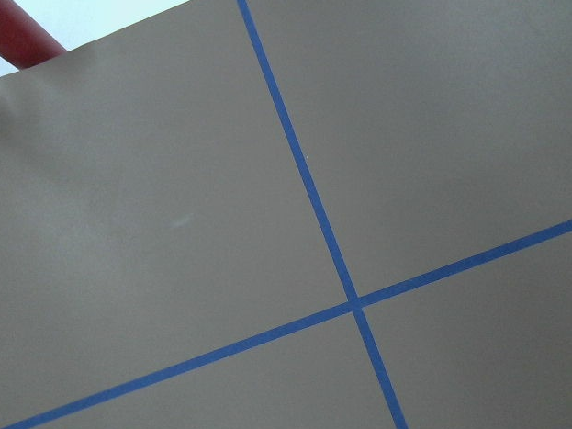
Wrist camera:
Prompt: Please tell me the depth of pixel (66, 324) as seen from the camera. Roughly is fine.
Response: 457mm

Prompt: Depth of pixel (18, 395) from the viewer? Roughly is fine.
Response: 448mm

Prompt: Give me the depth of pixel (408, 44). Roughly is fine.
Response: 471mm

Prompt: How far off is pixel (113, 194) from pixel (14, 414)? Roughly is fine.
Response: 252mm

